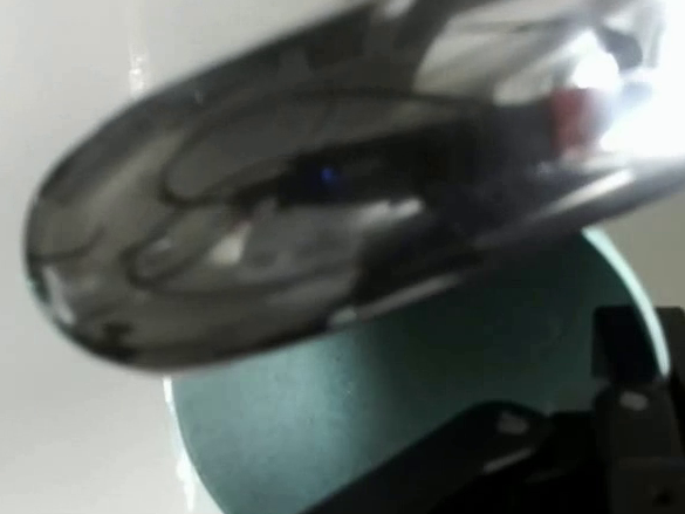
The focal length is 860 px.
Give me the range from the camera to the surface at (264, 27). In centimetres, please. 44 centimetres
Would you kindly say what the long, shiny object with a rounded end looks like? A chrome faucet spout
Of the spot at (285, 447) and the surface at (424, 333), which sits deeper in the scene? the surface at (424, 333)
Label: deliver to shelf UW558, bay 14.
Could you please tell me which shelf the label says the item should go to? The label says it should go to shelf UW558.
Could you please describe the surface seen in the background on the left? A plain, pale white surface
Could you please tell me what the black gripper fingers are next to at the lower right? A round green object's rim
